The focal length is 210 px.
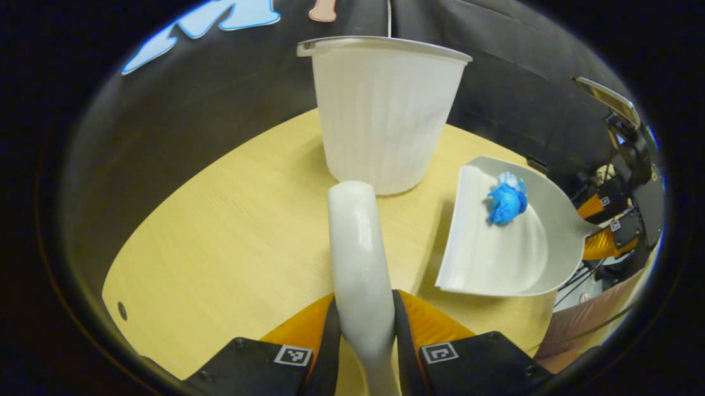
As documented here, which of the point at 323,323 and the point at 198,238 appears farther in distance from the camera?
the point at 198,238

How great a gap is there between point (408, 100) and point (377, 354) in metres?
0.24

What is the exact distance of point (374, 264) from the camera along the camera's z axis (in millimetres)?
118

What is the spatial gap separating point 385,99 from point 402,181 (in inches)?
5.32

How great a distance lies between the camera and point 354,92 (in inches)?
6.73

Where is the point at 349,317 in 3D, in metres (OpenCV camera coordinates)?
(-0.003, 0.083, 0.102)

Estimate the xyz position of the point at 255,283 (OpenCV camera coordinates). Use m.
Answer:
(-0.115, 0.111, 0.193)

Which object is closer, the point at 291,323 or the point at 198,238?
the point at 291,323

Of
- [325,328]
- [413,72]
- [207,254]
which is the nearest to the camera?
[325,328]

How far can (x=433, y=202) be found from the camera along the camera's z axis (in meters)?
0.29

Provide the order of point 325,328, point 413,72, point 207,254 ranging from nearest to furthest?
1. point 325,328
2. point 413,72
3. point 207,254

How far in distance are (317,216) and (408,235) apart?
12.4 centimetres

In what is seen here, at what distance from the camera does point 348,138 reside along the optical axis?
226 mm

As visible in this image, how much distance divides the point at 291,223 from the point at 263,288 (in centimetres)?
10.3

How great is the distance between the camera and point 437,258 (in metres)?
0.22

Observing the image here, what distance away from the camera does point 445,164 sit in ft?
1.17

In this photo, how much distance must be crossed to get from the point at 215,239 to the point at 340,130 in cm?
23.6

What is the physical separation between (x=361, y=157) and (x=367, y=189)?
0.10 metres

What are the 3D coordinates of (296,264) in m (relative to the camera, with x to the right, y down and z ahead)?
(-0.066, 0.087, 0.215)

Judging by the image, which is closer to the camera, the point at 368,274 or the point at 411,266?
the point at 368,274

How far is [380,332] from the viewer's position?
0.309ft

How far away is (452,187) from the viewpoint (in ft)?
1.03

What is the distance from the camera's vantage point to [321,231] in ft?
0.82
